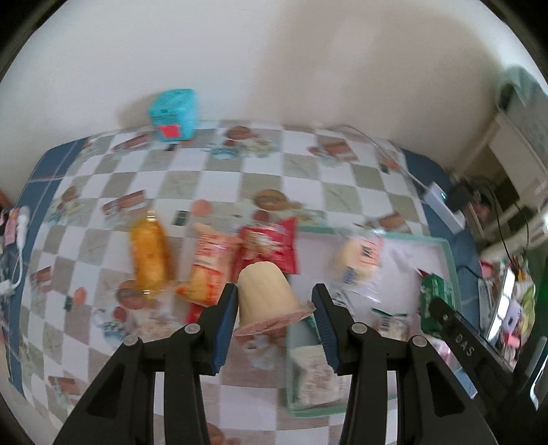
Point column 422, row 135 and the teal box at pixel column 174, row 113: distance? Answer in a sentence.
The distance is about 55.4 cm.
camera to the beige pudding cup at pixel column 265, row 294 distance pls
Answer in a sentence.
I'd estimate 10.9 cm.
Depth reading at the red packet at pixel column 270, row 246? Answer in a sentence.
Its depth is about 22.5 cm.
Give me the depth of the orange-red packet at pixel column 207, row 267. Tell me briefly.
Maybe 21.5 cm.
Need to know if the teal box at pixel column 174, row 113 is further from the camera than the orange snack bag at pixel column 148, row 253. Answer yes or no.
Yes
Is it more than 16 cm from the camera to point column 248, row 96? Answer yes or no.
Yes
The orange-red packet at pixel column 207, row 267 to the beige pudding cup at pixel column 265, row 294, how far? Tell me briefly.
Around 12.5 cm.
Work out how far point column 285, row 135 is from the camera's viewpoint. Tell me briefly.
Estimated at 38.0 cm.
